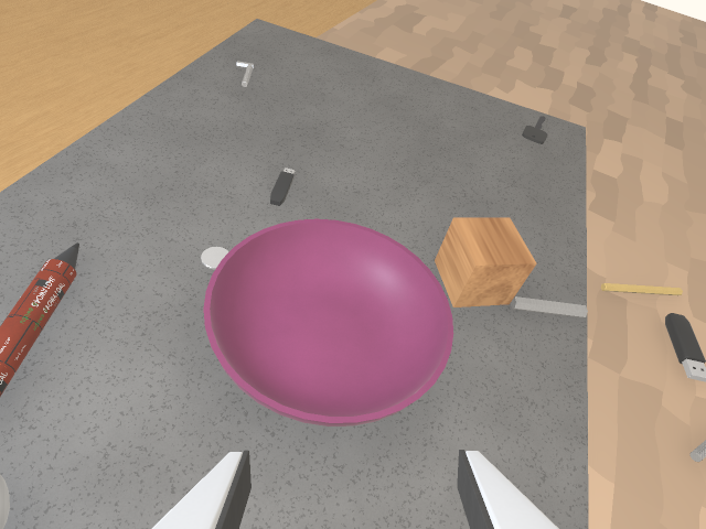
Looking at this photo, what's the depth of the cube at <483, 261>, in centimeters?
approx. 28.9 cm
Checking: how far is the marker at <34, 312> from my camera right now, in centimeters?
approx. 24.4 cm
Estimate how far from the lens the coin at <213, 257> is. Answer in centimeters.
approx. 30.6 cm
